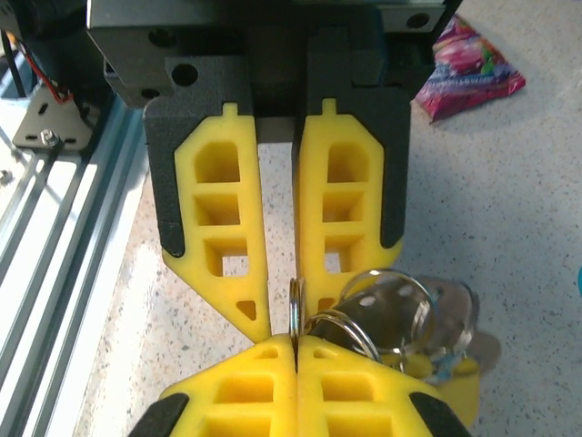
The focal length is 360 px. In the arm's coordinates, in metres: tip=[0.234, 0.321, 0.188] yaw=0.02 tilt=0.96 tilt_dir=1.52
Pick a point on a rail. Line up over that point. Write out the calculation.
Rail: at (55, 274)
Going straight down, the gripper lands at: (273, 391)
Error right in the image ≈ -0.173 m
Error up in the image ≈ 0.082 m
Image right, in the arm's axes = (cos(yaw), sin(yaw)) = (cos(0.02), sin(0.02)) = (1.000, 0.020)
Image up, in the arm's axes = (-sin(yaw), cos(yaw)) = (-0.020, 1.000)
Move = error right × image right + error up × image up = -0.173 × (1.000, 0.020) + 0.082 × (-0.020, 1.000) = (-0.175, 0.079) m
Goal = tip + move = (0.234, 0.321) + (-0.175, 0.079) = (0.059, 0.400) m
Distance to move = √((-0.175)² + 0.079²) = 0.192 m
Lined up before the move (within 0.02 m)? 0.192 ≥ 0.02, so no
